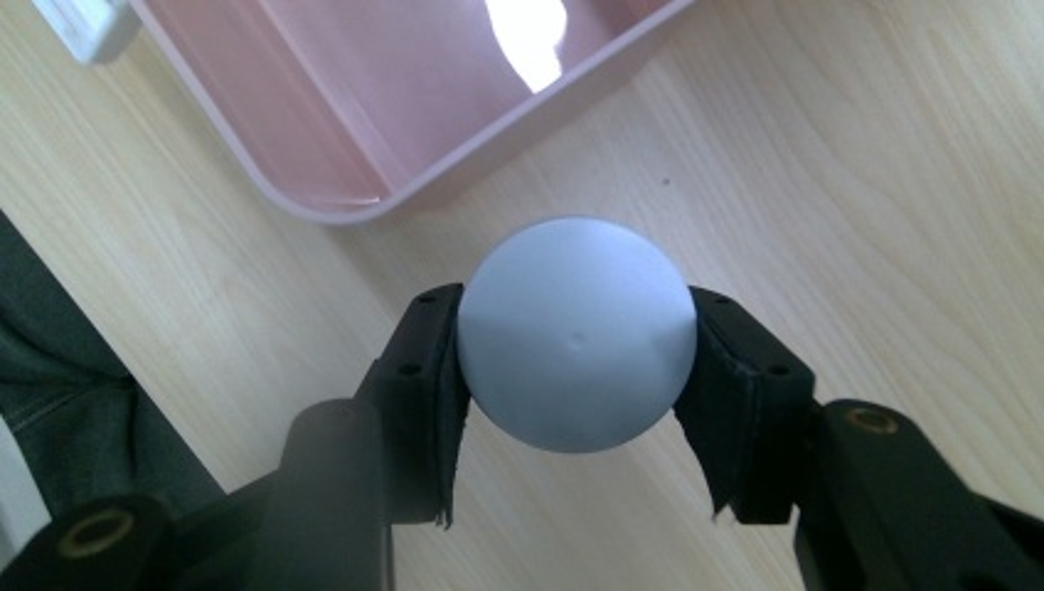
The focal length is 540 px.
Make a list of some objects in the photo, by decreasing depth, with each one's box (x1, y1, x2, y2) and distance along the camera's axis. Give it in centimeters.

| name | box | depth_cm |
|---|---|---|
| pink plastic bin | [133, 0, 692, 224] | 25.6 |
| white plastic object | [458, 217, 697, 453] | 9.9 |

